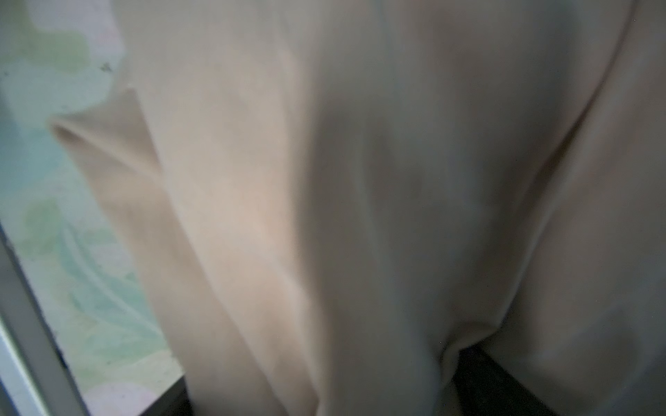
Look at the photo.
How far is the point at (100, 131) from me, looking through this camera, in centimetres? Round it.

8

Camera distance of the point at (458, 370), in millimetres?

85

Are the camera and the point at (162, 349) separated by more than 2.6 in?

Yes

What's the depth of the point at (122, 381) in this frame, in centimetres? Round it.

10

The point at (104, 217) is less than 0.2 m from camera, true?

Yes

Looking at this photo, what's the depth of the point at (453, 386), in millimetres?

87

